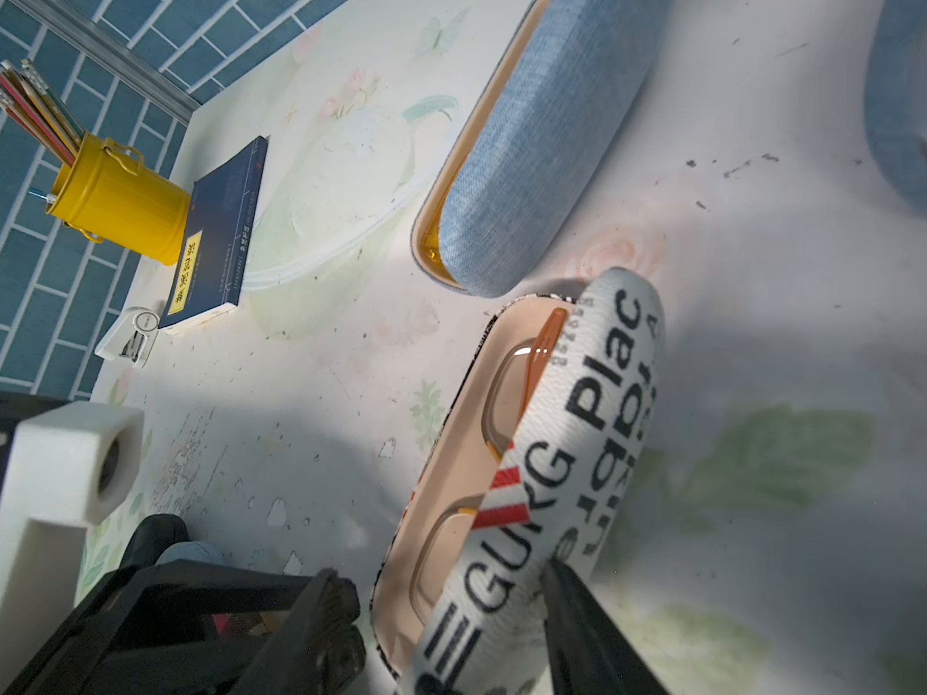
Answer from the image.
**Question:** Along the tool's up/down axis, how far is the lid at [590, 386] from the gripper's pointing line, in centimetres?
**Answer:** Up 4.2 cm.

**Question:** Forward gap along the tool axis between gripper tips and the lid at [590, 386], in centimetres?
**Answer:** 1.6 cm.

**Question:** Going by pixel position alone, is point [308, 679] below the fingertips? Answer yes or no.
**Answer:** Yes.

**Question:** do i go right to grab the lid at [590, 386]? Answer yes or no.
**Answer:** Yes.

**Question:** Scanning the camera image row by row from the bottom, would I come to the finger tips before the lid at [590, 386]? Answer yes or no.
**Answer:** Yes.

